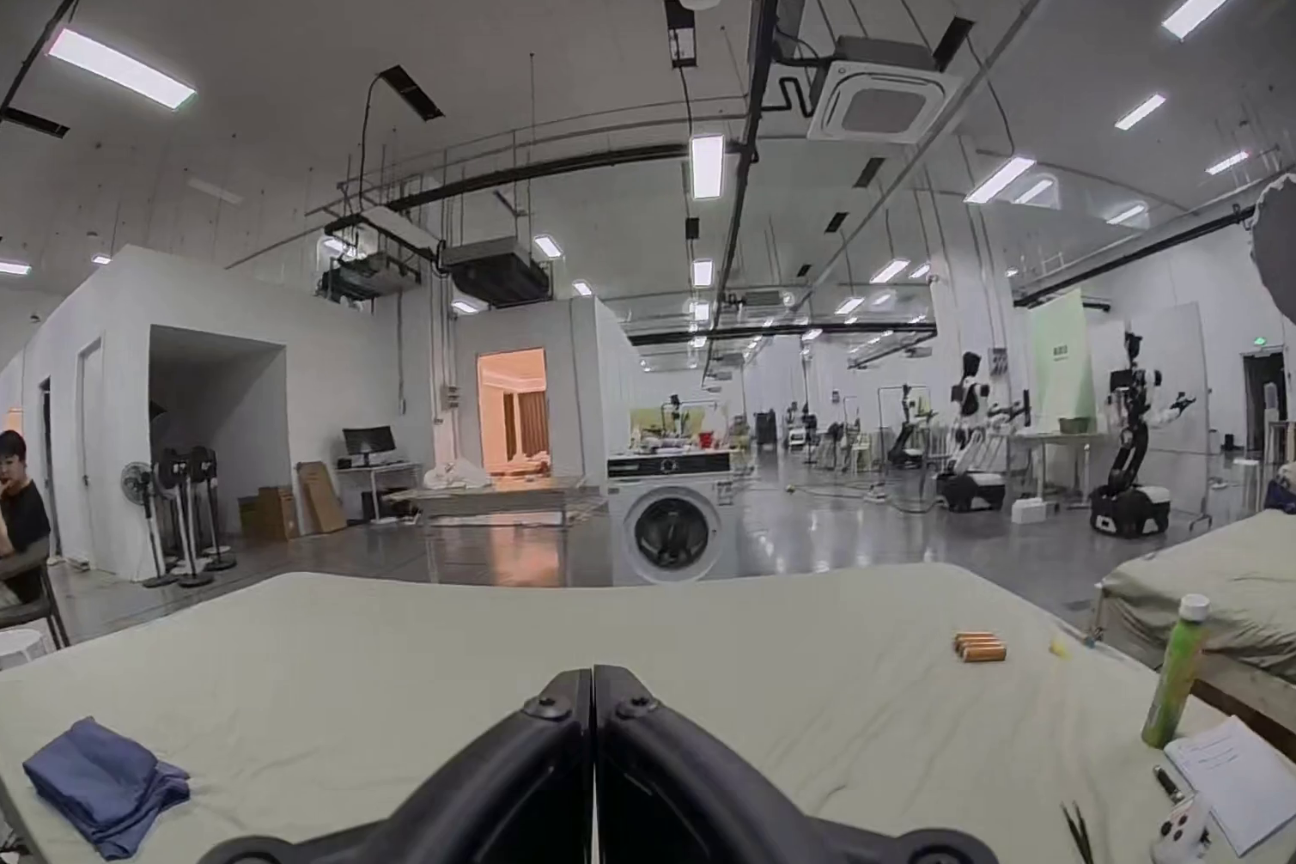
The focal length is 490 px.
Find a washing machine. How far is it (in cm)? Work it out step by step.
Location: (671, 499)
Edge pixels: (611, 520), (735, 513)
Size in pixels = sqrt((735 - 611)^2 + (520 - 513)^2) = 124 px
Actual size ≈ 58.9 cm
Depth = focal length * actual size / size in pixels = 490 * 58.9 / 124 = 232.8 cm
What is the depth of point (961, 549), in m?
2.903
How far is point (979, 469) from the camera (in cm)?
405.8
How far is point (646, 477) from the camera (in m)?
2.279
